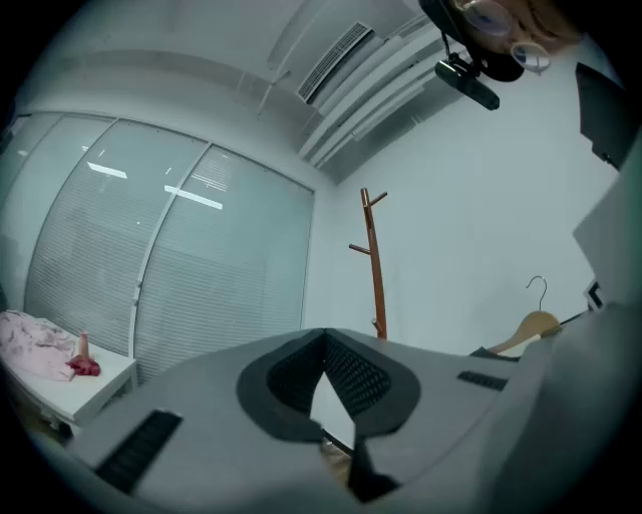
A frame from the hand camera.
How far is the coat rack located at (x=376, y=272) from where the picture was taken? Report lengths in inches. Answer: 15.3 in
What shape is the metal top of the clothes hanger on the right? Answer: a curved hook
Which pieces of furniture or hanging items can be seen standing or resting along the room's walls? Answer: coat rack, white table, clothes hanger
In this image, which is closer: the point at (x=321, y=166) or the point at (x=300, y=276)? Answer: the point at (x=300, y=276)
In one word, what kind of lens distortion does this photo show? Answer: fisheye
